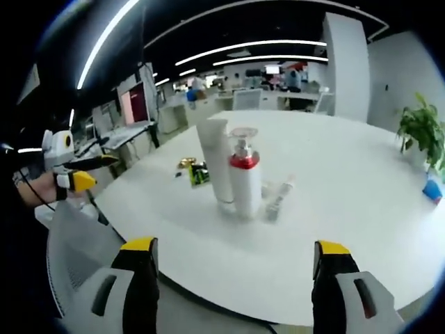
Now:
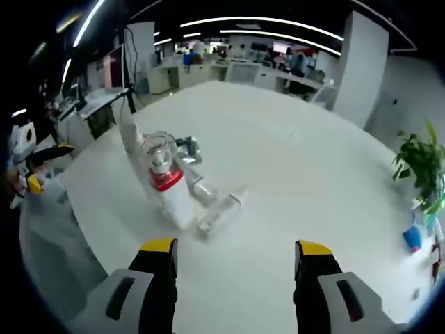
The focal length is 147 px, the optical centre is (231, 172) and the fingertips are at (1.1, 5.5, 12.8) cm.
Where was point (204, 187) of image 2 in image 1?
[260, 183]
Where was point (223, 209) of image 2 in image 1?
[283, 193]
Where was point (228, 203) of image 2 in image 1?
[285, 189]
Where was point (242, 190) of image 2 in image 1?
[289, 180]
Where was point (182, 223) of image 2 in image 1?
[253, 210]
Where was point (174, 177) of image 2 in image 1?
[256, 158]
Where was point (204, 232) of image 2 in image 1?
[274, 211]
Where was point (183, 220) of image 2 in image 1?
[254, 207]
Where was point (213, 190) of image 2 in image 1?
[268, 183]
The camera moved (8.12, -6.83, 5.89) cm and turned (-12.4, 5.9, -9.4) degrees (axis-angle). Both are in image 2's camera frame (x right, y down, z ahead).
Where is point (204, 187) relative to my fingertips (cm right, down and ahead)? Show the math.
Match in image 1: (260, 183)
Lens distortion: small
Without the rotation = (260, 183) rotated by (12.4, -5.9, 9.4) degrees = (245, 155)
Parallax in x = 245 - 204 = 41 px
Pixels from centre = 245 - 231 = 14 px
Depth = (focal length × move right - pixels from centre × move ahead) / parallax = (147 × 8.12 - 14 × 5.89) / 41 = (1193.64 - 82.46) / 41 = 1111.18 / 41 = 27.1 cm
Right of the camera = (x - centre x) × depth / focal length = (204 - 231) × 27.1 / 147 = -5.0 cm
Down from the camera = (y - centre y) × depth / focal length = (187 - 172) × 27.1 / 147 = 2.8 cm
Offset = (right, down, depth) - fingertips = (-5.0, 2.8, 27.1) - (1.1, 5.5, 12.8) = (-6.1, -2.7, 14.3) cm
If I closed now, would that point be between the fingertips? no
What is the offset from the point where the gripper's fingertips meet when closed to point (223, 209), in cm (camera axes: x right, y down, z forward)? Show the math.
Match in image 1: (283, 193)
Lens distortion: small
Without the rotation = (283, 193) rotated by (12.4, -5.9, 9.4) degrees = (265, 168)
Parallax in x = 265 - 223 = 42 px
Pixels from centre = 265 - 231 = 34 px
Depth = (focal length × move right - pixels from centre × move ahead) / parallax = (147 × 8.12 - 34 × 5.89) / 42 = (1193.64 - 200.26) / 42 = 993.38 / 42 = 23.7 cm
Right of the camera ≈ -1.3 cm
Down from the camera ≈ 6.1 cm
Offset = (right, down, depth) - fingertips = (-1.3, 6.1, 23.7) - (1.1, 5.5, 12.8) = (-2.4, 0.6, 10.9) cm
If I closed now, would that point be between the fingertips? no
